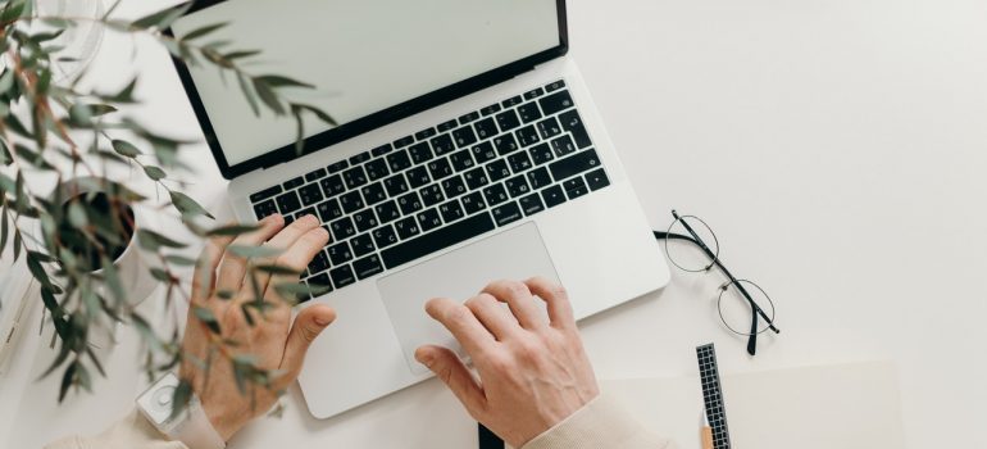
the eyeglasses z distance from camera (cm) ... 105
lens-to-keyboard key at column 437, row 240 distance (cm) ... 102
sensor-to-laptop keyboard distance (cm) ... 103
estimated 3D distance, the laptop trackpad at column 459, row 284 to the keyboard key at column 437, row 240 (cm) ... 4
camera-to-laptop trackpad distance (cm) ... 102
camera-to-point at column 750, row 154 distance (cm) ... 108
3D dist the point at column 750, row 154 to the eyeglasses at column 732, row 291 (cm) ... 12
